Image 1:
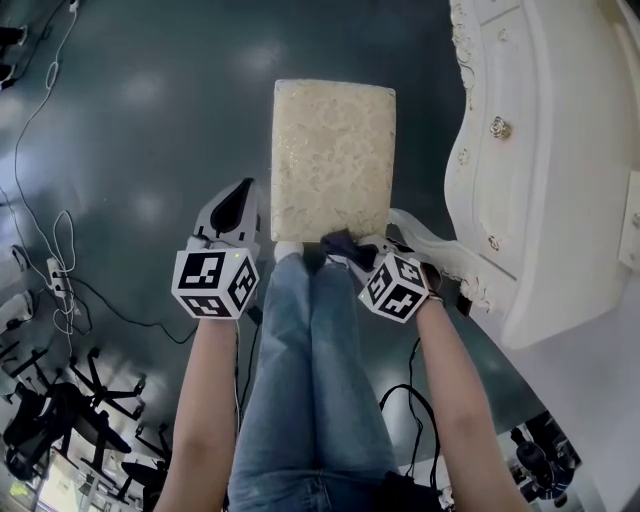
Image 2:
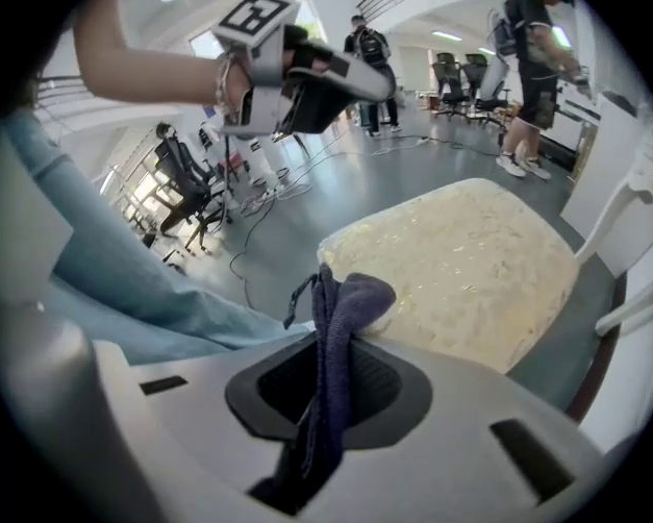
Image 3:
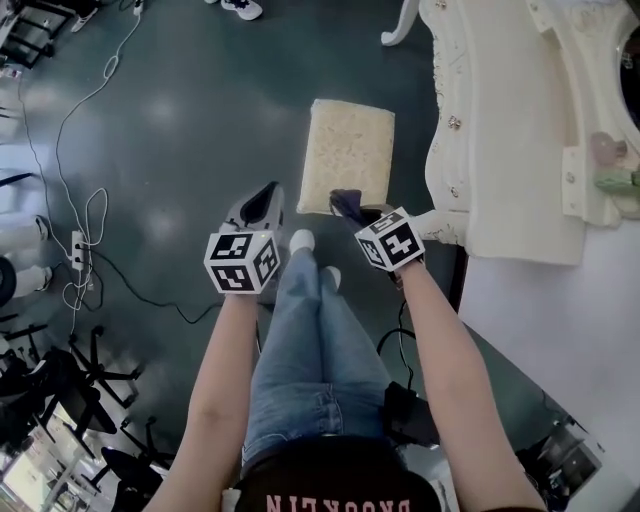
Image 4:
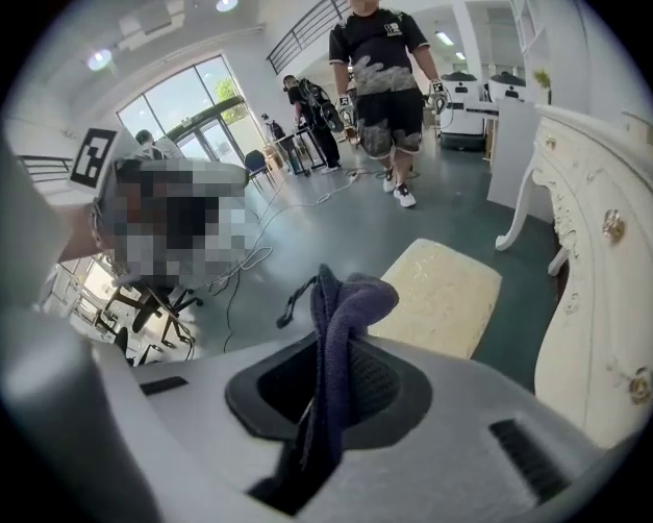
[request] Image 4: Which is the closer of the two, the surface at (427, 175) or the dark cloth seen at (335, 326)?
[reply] The dark cloth seen at (335, 326).
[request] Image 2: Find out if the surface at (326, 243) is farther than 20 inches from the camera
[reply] No.
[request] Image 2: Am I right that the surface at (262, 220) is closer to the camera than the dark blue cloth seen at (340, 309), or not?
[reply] No.
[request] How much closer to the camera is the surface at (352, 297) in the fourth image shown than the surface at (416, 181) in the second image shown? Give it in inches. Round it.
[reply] 31 inches.
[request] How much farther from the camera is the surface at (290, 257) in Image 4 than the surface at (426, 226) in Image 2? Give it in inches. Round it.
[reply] 42 inches.
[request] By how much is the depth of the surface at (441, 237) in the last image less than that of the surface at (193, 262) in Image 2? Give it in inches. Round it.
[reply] 16 inches.
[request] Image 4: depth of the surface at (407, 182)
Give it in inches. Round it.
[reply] 53 inches.
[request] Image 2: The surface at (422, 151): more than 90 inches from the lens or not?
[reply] No.
